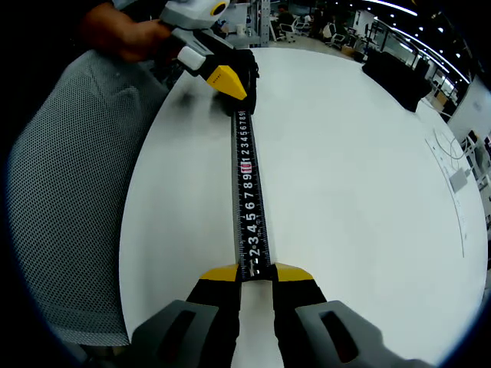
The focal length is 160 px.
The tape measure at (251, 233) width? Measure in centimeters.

2.3 centimeters

